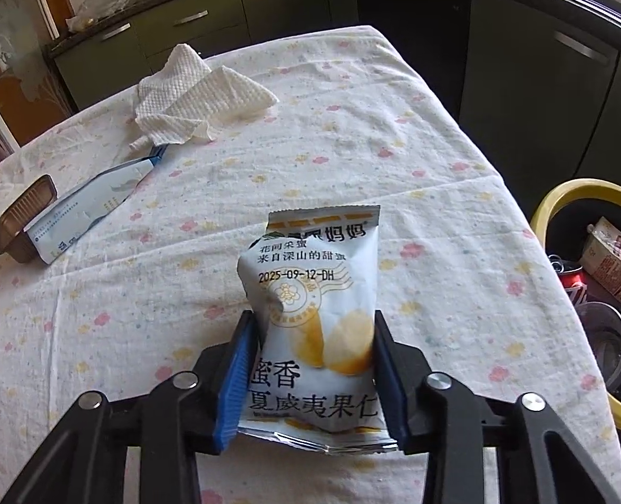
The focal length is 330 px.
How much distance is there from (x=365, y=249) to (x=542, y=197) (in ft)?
2.456

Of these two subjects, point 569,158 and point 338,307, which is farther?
point 569,158

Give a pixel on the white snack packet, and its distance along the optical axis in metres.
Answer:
(314, 312), 0.106 metres

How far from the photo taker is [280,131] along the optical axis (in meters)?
0.224

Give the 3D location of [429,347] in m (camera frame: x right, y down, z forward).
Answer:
(0.049, 0.040, 0.122)

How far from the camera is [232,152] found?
0.217 metres

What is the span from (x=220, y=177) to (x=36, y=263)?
164 millimetres

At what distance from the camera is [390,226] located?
161mm

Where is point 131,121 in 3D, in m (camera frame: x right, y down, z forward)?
(-0.185, -0.133, 0.277)

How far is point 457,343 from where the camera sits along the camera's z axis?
0.121 m

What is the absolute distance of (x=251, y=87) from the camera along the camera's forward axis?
229mm

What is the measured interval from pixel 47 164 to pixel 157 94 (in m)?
0.160

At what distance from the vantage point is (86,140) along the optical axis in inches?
10.81

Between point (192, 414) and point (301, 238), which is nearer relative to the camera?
point (192, 414)

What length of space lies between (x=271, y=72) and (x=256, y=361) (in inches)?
10.74

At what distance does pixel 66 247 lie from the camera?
0.596ft

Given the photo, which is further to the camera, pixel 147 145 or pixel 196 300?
pixel 147 145

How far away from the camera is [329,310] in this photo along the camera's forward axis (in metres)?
0.107
